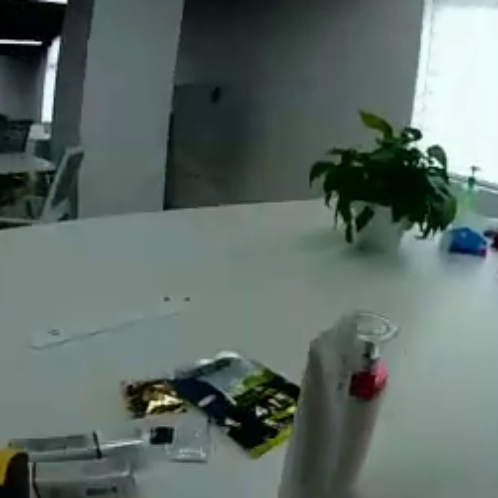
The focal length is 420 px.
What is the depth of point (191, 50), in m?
3.79
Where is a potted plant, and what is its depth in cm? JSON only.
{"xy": [389, 189], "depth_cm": 99.7}
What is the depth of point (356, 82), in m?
2.72
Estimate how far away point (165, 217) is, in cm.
119.0
